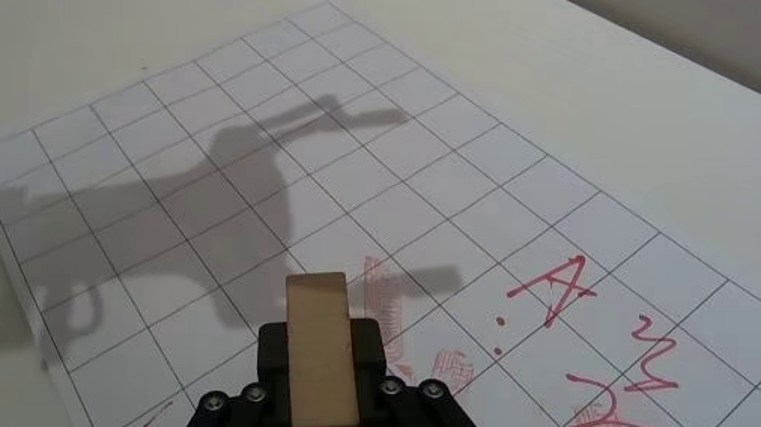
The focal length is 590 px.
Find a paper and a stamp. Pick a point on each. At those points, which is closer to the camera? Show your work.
Paper: pixel (275, 98), depth ≈ 27.3 cm
Stamp: pixel (318, 363), depth ≈ 15.3 cm
Compare the depths: 15.3 < 27.3
Closer: stamp
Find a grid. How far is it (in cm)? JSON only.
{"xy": [260, 152], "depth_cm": 25.4}
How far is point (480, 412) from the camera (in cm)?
18.0
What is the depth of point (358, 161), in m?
0.246
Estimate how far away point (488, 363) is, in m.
0.189
